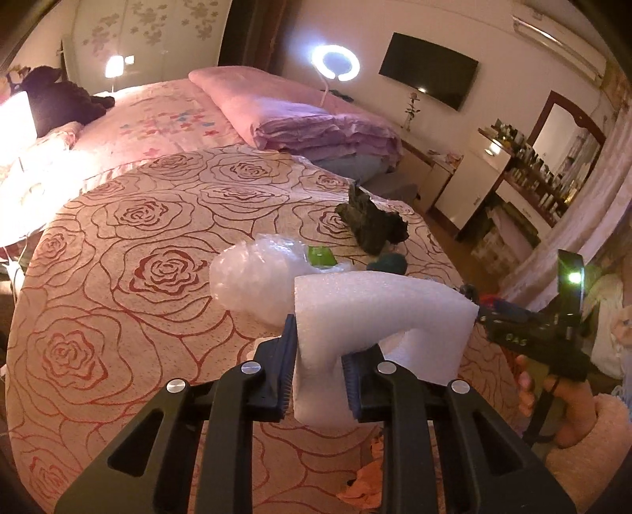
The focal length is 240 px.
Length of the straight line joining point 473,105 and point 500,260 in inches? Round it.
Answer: I'd say 50 inches.
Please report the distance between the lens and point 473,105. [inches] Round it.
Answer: About 54 inches from the camera.
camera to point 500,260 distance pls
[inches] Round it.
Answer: Point 500,260 sits about 54 inches away.
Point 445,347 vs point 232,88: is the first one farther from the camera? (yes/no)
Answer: No.
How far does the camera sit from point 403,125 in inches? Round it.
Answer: It's 78 inches away.
